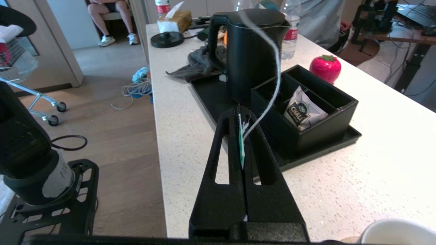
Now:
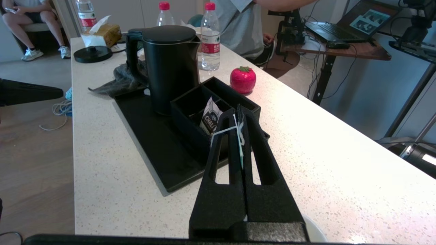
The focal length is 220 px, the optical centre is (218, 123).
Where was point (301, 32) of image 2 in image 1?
[388, 17]
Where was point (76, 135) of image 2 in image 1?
[158, 116]
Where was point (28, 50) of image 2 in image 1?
[104, 37]
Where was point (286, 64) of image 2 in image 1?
[362, 55]
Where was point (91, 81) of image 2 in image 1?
[166, 65]
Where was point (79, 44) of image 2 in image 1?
[154, 29]
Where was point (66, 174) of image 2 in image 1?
[131, 150]
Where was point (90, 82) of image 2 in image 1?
[166, 66]
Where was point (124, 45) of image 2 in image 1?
[197, 30]
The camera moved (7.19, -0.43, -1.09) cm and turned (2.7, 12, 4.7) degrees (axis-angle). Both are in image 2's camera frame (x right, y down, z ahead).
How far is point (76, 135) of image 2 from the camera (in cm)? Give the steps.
In image 1: (158, 116)
Lens distortion: small
With the camera's turn undone = (158, 116) rotated by (-2.7, -12, -4.7) degrees = (105, 134)
Disparity in x = 105 - 76 = 29 px
Pixels from centre = 105 - 218 = -113 px
Depth = (focal length * move right - pixels from centre * move ahead) / disparity = (220 * 7.19 - (-113) * (-1.09)) / 29 = (1581.8 - 123.17) / 29 = 1458.63 / 29 = 50.3 cm
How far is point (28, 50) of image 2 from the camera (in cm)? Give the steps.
In image 1: (104, 37)
Lens distortion: small
With the camera's turn undone = (104, 37) rotated by (-2.7, -12, -4.7) degrees = (33, 50)
Disparity in x = 33 - 28 = 5 px, too small to triangulate
Depth: about 288.2 cm
